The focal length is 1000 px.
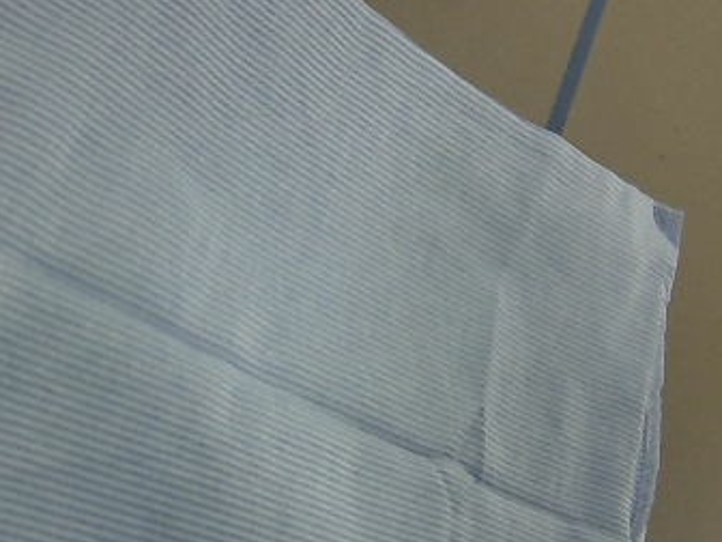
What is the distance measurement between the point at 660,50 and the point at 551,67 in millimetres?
93

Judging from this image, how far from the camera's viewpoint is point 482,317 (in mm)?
388

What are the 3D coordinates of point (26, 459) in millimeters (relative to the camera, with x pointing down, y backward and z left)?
(50, -254, 88)

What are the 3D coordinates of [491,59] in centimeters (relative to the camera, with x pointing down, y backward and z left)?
(-8.4, -41.1, -5.1)

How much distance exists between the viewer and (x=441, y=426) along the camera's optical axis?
0.36m

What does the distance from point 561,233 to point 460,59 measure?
0.280ft

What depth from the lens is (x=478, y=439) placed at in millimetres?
375

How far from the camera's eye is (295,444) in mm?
315

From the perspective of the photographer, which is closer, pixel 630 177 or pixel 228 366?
pixel 228 366

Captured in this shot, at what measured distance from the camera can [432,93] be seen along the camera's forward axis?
38.0 centimetres

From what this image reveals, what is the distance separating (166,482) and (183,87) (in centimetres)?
11.9

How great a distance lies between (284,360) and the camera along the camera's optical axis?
315 millimetres

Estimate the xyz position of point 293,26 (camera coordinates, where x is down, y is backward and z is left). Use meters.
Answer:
(-0.081, -0.336, 0.023)

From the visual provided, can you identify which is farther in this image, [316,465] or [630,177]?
[630,177]

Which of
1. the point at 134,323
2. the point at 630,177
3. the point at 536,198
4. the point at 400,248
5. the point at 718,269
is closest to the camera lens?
the point at 134,323

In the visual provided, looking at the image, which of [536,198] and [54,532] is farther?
[536,198]

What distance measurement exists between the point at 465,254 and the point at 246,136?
10.8cm

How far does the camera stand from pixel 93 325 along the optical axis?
0.898 ft

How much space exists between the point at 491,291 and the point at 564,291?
0.05m

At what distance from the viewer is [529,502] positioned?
0.39 metres

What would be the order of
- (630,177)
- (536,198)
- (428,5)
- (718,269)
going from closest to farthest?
(428,5)
(536,198)
(630,177)
(718,269)

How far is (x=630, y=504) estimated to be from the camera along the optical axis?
439mm

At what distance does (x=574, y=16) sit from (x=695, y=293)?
149 millimetres
